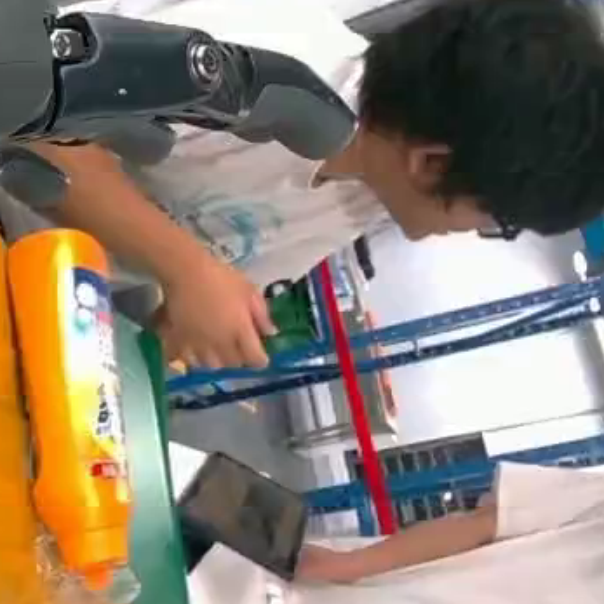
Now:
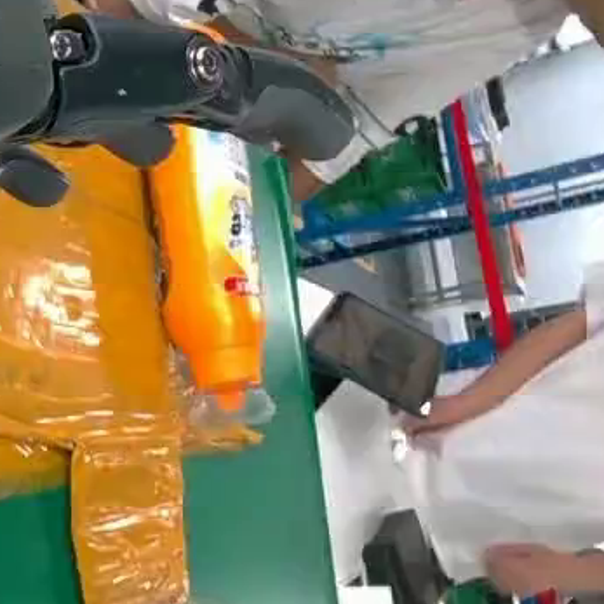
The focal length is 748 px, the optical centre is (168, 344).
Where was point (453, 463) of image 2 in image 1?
out of view
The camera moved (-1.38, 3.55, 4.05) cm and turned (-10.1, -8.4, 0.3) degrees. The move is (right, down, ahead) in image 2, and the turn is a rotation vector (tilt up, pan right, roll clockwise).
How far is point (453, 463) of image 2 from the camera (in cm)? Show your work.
Match in image 1: out of view, so can't triangulate
Depth by eye: about 115.0 cm
